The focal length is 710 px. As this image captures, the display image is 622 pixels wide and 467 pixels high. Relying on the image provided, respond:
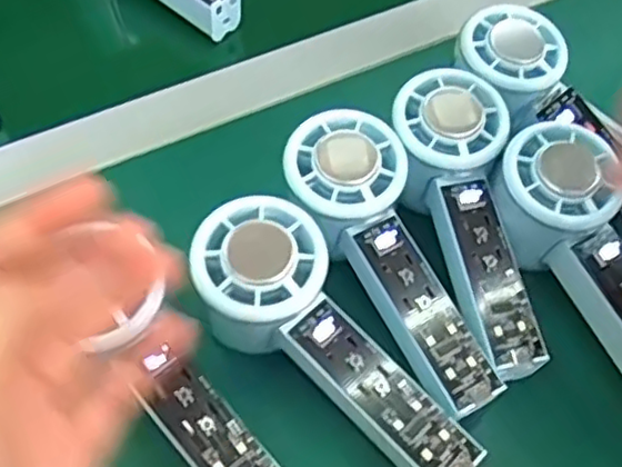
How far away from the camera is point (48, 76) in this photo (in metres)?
0.784

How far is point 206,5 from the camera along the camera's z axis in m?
0.433

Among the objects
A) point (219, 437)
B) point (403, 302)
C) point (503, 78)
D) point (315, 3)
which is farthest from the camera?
point (315, 3)

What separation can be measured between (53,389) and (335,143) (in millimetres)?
170

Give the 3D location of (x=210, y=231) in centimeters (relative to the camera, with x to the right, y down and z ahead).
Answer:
(-4.4, -0.1, 30.9)

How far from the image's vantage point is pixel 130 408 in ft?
0.755

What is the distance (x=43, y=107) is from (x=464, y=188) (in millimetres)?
597

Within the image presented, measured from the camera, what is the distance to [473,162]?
1.117 feet

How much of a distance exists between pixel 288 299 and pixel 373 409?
0.191 ft

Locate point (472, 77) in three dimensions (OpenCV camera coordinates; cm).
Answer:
(8.2, -7.9, 35.3)

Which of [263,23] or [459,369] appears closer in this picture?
[459,369]

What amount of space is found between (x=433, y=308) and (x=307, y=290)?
5.9 cm

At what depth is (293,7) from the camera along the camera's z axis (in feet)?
5.477

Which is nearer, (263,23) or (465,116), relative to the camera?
(465,116)

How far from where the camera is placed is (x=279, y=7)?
1.677 meters

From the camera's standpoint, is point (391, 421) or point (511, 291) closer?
point (391, 421)

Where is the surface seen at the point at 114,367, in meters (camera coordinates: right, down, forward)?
(-0.064, 0.044, 0.233)

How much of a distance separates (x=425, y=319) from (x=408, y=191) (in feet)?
0.292

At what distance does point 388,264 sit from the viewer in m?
0.325

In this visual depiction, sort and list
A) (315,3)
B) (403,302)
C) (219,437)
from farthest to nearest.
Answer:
(315,3)
(403,302)
(219,437)

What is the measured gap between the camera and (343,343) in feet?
0.997

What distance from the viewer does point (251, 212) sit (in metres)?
0.313

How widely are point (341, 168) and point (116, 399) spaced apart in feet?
0.487
